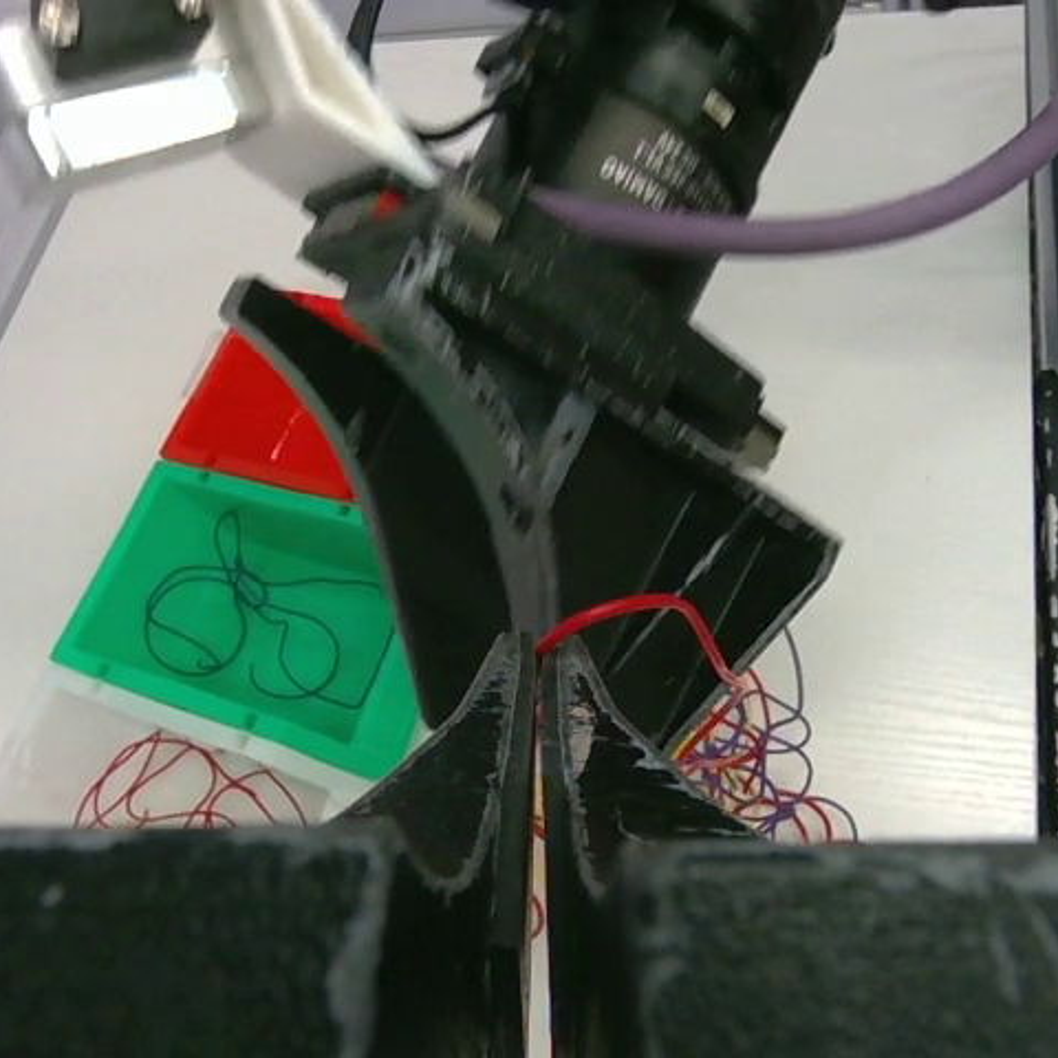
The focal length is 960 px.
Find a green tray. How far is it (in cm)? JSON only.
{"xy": [236, 616], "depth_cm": 55.5}
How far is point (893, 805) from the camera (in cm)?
44.2
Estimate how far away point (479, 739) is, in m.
0.099
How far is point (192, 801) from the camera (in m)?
0.512
